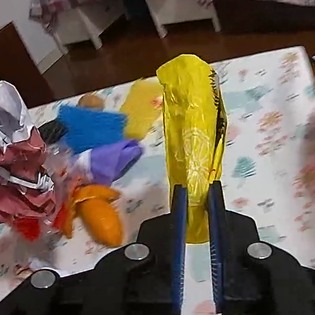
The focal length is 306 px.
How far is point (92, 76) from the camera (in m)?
1.711
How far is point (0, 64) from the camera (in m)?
1.005
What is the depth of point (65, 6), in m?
1.791
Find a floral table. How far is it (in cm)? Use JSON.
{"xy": [263, 114], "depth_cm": 29.6}
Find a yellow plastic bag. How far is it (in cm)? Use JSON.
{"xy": [194, 124], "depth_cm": 14.2}
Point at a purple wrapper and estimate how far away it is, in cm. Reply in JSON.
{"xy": [115, 159], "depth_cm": 27.1}
